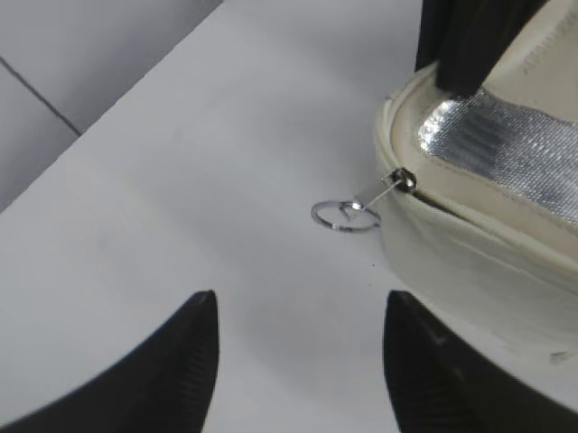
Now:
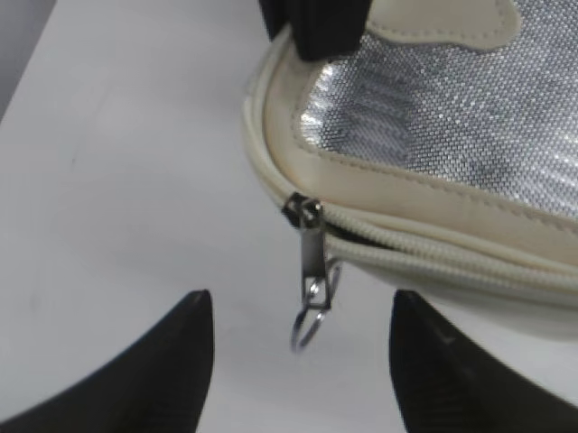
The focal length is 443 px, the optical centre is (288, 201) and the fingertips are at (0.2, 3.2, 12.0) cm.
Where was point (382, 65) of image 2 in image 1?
[485, 112]
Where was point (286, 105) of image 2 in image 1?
[413, 114]
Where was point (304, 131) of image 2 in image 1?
[419, 136]
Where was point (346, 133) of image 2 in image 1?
[447, 148]
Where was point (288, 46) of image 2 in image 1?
[430, 75]
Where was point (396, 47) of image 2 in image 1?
[500, 103]
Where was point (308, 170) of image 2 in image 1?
[413, 161]
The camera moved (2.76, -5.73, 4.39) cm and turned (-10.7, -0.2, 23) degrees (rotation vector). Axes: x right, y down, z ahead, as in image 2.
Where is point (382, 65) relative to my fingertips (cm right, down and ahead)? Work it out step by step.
In image 1: (485, 112)
Lens distortion: small
Corrected for the turn = (485, 112) rotated by (10.7, 0.2, -23) degrees = (430, -54)
Shift in y = -54 - 65 = -119 px
Pixels from centre = -54 - 201 = -255 px
Depth = (focal length * move down - pixels from centre * move ahead) / shift = (443 * (-5.73) - (-255) * 4.39) / (-119) = (-2538.39 - (-1119.45)) / (-119) = -1418.94 / (-119) = 11.9 cm
Right of the camera = (x - centre x) * depth / focal length = (382 - 288) * 11.9 / 443 = 2.5 cm
Down from the camera = (y - centre y) * depth / focal length = (65 - 201) * 11.9 / 443 = -3.7 cm
From the fingertips = (right, down, depth) - fingertips = (2.5, -3.7, 11.9) - (0.2, 3.2, 12.0) = (2.3, -6.9, -0.1) cm
Between the fingers? no
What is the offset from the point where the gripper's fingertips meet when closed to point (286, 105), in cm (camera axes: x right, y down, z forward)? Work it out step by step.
In image 1: (413, 114)
Lens distortion: small
Corrected for the turn = (413, 114) rotated by (10.7, 0.2, -23) degrees = (359, -21)
Shift in y = -21 - 105 = -126 px
Pixels from centre = -21 - 201 = -222 px
Depth = (focal length * move down - pixels from centre * move ahead) / shift = (443 * (-5.73) - (-222) * 4.39) / (-126) = (-2538.39 - (-974.58)) / (-126) = -1563.81 / (-126) = 12.4 cm
Right of the camera = (x - centre x) * depth / focal length = (286 - 288) * 12.4 / 443 = -0.1 cm
Down from the camera = (y - centre y) * depth / focal length = (105 - 201) * 12.4 / 443 = -2.7 cm
From the fingertips = (right, down, depth) - fingertips = (-0.1, -2.7, 12.4) - (0.2, 3.2, 12.0) = (-0.3, -5.9, 0.4) cm
Between the fingers? no
